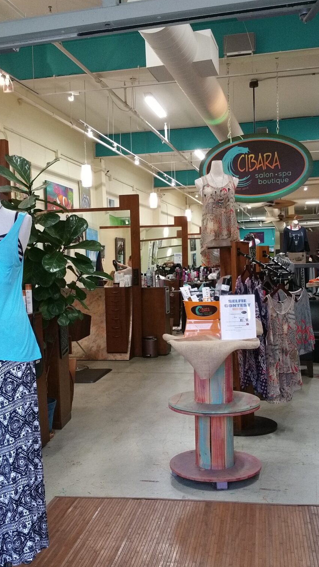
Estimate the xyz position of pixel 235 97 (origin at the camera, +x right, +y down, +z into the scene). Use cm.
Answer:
(159, -391, 1138)

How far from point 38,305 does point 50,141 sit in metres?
8.20

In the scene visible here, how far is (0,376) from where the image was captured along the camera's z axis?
6.55 ft

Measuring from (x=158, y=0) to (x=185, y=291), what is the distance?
1794mm

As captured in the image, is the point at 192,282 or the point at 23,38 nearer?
the point at 23,38

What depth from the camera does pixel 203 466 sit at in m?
3.40

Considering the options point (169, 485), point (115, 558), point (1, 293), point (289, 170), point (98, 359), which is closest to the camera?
point (1, 293)

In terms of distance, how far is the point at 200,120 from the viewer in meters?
12.7

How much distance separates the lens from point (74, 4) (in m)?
6.67

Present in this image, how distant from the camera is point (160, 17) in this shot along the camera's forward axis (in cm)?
212

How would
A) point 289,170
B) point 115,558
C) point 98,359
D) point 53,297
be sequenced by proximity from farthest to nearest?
point 98,359
point 289,170
point 53,297
point 115,558

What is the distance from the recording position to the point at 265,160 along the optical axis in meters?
6.23

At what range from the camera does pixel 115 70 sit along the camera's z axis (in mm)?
7967

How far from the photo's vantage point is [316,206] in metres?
26.4

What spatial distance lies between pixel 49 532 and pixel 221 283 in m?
1.95

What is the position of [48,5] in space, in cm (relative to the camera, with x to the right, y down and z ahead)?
(-137, -342, 671)

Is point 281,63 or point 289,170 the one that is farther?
point 281,63

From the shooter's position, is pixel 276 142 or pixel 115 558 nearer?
pixel 115 558

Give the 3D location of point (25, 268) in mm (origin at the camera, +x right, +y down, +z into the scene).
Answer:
(-986, -110, 3916)

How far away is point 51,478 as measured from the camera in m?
3.52

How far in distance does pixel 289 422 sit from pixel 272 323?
41.3 inches

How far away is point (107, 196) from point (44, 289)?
36.2 ft

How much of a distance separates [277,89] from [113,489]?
27.3 ft
